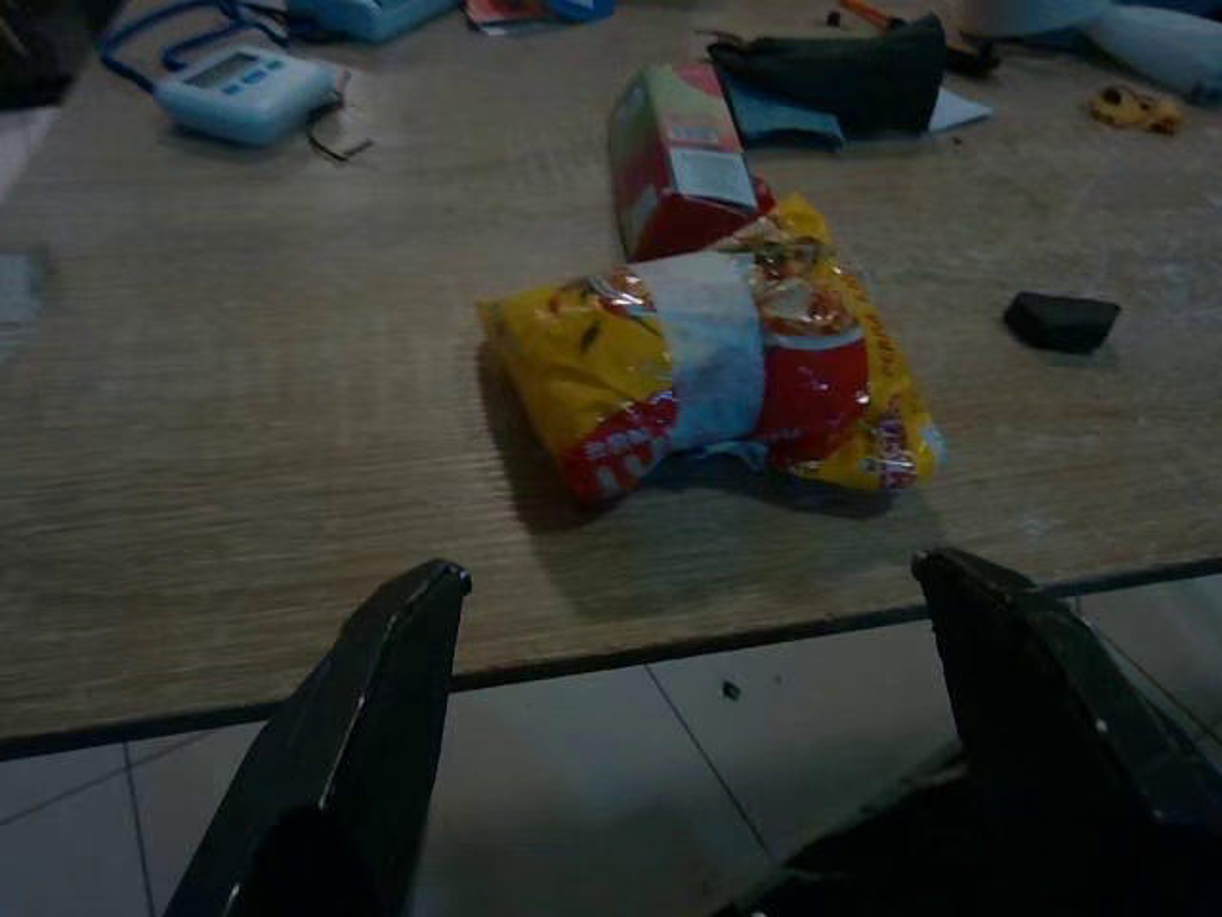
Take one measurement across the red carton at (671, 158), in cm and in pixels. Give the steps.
True span ≈ 5.1 cm
Edges: (614, 185), (735, 129)
Apparent span = √((735 - 614)² + (185 - 129)²) = 133 px
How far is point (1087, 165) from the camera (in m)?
0.373
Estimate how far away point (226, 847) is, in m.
0.061
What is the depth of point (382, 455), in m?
0.213
